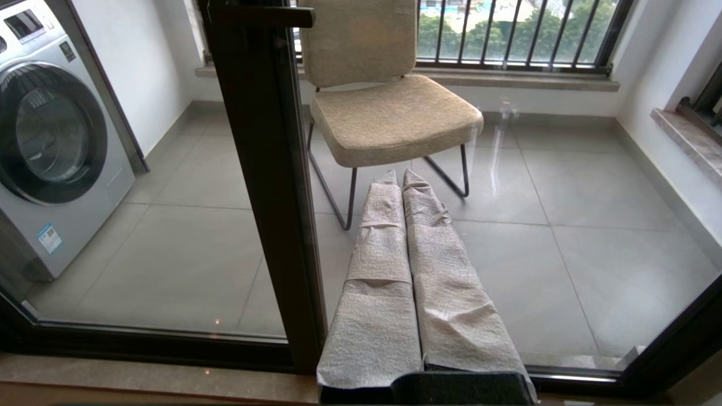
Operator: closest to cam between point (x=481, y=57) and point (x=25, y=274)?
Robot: point (x=25, y=274)
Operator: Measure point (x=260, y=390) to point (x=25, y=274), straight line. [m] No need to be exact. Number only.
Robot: 0.9
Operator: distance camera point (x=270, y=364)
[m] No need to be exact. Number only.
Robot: 1.1
